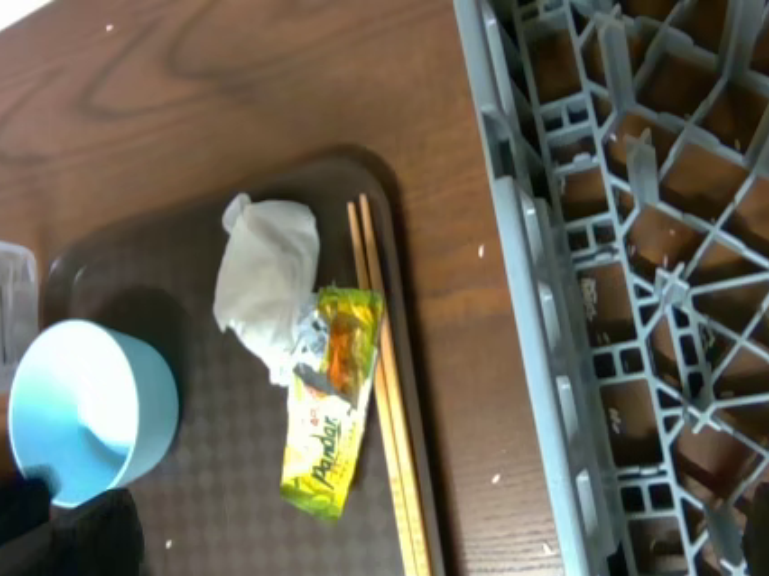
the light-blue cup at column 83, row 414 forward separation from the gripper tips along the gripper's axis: 28.7 centimeters
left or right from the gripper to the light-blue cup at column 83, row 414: left
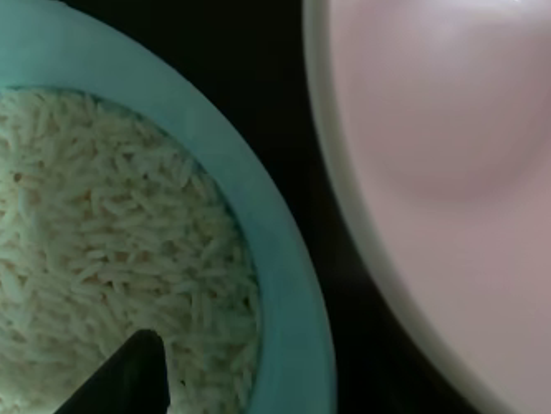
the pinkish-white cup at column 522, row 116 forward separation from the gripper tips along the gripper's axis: 4.0 centimeters
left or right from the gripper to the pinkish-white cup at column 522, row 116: right
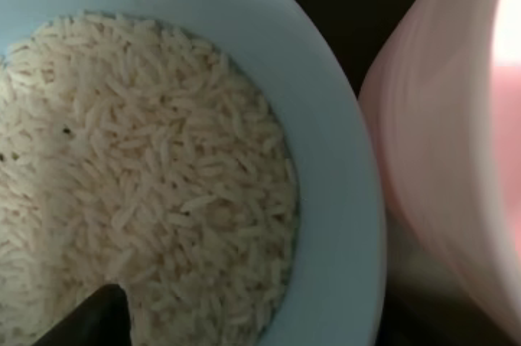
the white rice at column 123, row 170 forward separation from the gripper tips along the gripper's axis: 2.5 centimeters
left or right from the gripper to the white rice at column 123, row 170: left
